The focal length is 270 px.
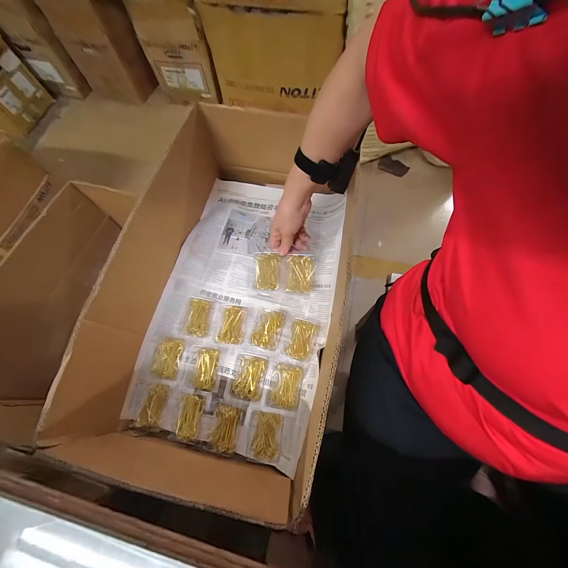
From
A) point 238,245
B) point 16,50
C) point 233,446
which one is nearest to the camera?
point 233,446

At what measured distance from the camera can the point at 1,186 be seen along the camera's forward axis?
903 millimetres

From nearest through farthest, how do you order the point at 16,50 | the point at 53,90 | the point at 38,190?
the point at 38,190, the point at 16,50, the point at 53,90

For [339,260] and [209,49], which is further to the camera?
[209,49]

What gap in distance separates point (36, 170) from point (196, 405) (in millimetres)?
1090

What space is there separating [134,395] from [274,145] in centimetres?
55.9

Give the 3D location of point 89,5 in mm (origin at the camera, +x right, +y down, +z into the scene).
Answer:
(-908, -1298, 1275)

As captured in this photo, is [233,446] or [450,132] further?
[233,446]

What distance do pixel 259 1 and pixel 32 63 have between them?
5.142 ft

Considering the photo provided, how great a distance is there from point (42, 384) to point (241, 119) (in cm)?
92.3

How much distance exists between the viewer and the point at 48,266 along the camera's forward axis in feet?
2.692

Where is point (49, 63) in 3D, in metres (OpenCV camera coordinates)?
(-1.422, -1.336, 1.656)

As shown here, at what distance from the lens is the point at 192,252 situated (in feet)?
1.939

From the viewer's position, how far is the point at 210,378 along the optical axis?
0.516m

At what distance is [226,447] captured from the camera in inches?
18.20

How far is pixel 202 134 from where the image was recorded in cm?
54.2

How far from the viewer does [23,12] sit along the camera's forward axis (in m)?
1.413

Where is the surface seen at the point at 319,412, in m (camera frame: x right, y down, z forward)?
(0.059, 0.210, 0.446)

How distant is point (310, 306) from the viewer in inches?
21.94

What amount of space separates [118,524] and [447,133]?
0.426 m

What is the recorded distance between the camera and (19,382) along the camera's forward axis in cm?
75.9

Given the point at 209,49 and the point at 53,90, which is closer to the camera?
the point at 209,49

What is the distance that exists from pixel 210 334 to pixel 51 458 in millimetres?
281
